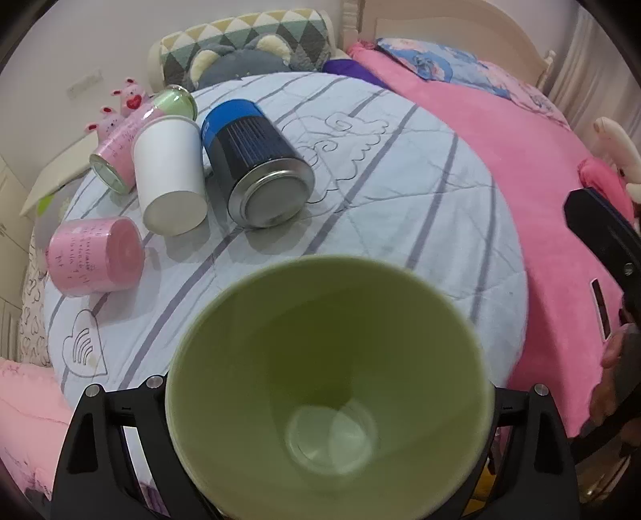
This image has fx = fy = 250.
**Out of the point at (471, 95) and the point at (203, 217), which one is the farther away? Answer in a sentence.**
The point at (471, 95), it's more distant.

**Relative to the point at (301, 436), how far back does the point at (517, 271) sit? (Unit: millimetres) Tell me briefly.**
by 51 mm

**310 mm: is the point at (490, 244) farther than that from the camera? Answer yes or no.**
no

**Relative to the camera, is the point at (403, 122) nearer than the point at (389, 255)? Answer yes or no.**
no

**Checking: how far is the point at (203, 217) from the point at (490, 244)? (Unit: millimetres) Answer in a sentence.**
The distance is about 240 mm.

**How far from the point at (301, 436) is the point at (517, 271)? (Unit: millimetres) Tell me briefly.**
Roughly 214 mm in a straight line.

**Estimate how far the point at (389, 255) lies from the point at (471, 95) in the physical scene. (Unit: millimetres) Answer in a sentence.**
They're about 979 mm apart.

